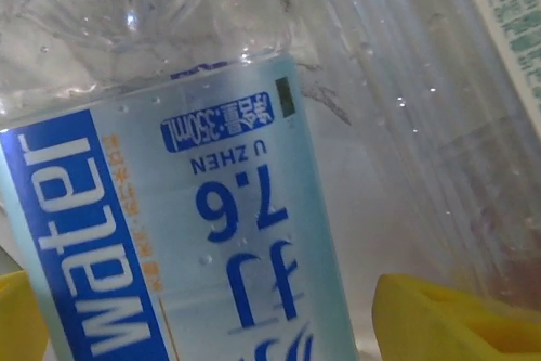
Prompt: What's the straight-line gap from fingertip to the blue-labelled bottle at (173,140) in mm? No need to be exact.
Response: Approximately 41 millimetres.

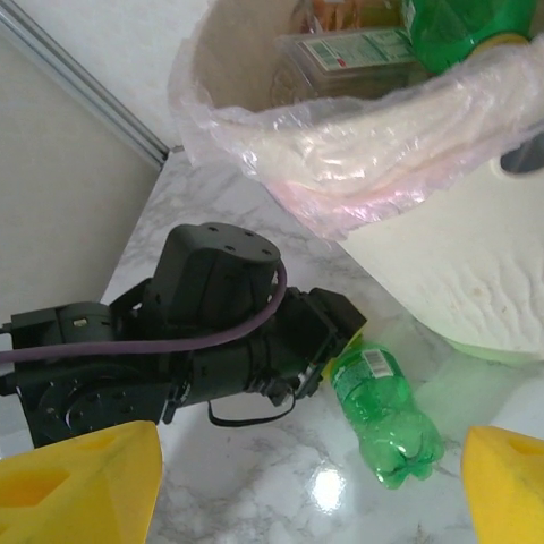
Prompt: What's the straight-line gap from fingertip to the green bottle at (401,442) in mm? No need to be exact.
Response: Approximately 251 millimetres.

